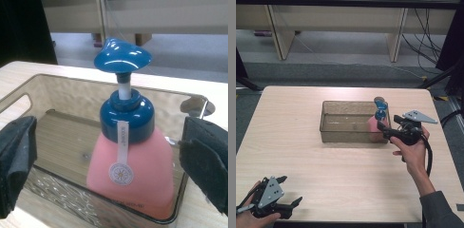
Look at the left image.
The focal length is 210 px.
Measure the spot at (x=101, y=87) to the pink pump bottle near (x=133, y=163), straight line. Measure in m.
About 0.179m apart.
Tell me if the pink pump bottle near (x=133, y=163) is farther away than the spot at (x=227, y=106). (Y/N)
N.
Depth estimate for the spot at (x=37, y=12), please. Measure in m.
Close to 1.122m.
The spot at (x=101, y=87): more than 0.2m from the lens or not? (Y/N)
Y.
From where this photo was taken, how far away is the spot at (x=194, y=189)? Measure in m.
Close to 0.238m.
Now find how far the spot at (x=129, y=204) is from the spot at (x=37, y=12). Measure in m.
Around 1.243m, point to point.
